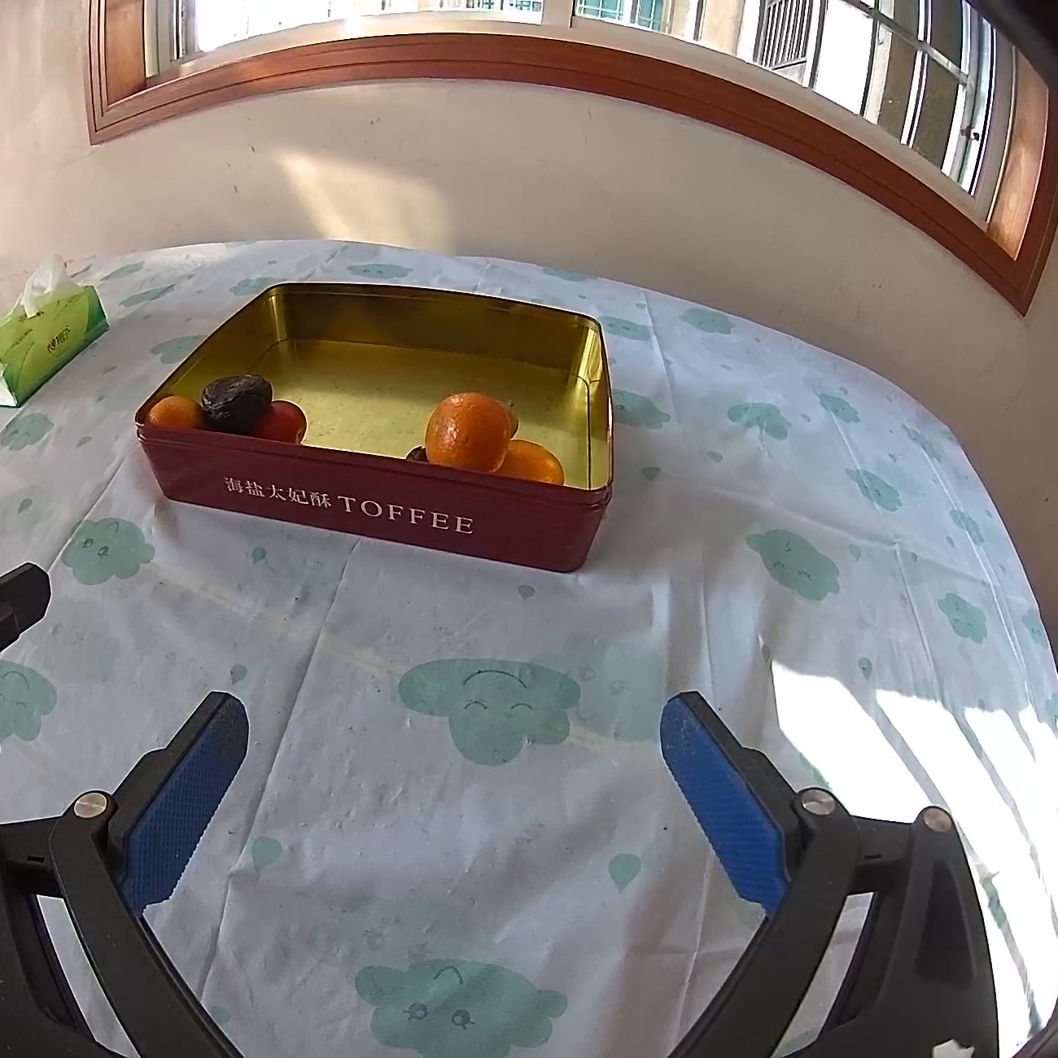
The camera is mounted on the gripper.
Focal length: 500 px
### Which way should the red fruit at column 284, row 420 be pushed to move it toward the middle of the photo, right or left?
Right.

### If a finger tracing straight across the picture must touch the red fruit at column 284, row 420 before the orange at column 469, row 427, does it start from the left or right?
Left.

